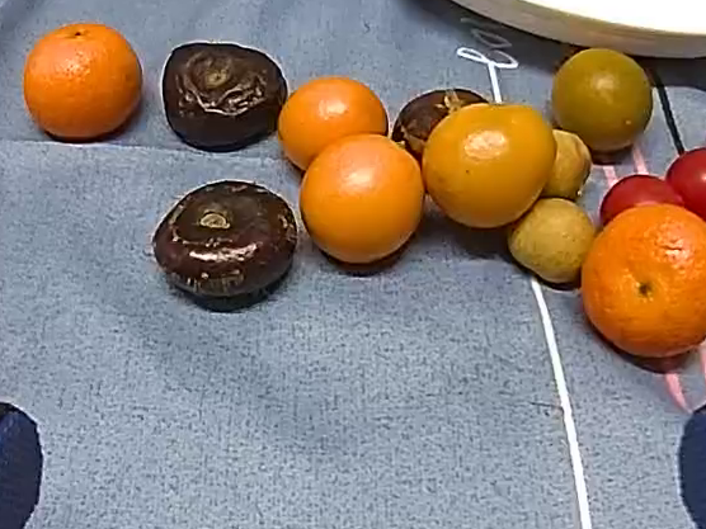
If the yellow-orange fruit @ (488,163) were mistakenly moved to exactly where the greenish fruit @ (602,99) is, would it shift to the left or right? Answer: right
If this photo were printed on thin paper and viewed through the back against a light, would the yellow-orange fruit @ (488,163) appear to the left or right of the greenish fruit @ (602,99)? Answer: right
